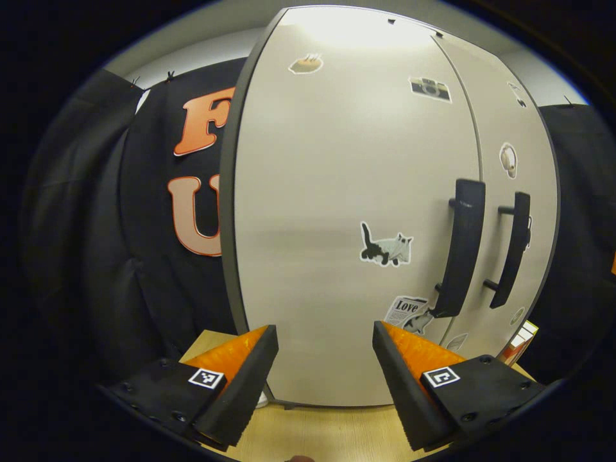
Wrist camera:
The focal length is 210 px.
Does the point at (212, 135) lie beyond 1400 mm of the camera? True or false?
false
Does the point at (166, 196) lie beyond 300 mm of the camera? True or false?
true
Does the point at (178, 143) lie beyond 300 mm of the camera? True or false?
true
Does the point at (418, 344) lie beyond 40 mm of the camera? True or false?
true
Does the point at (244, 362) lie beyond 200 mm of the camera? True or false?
false
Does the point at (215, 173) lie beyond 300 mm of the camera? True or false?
true
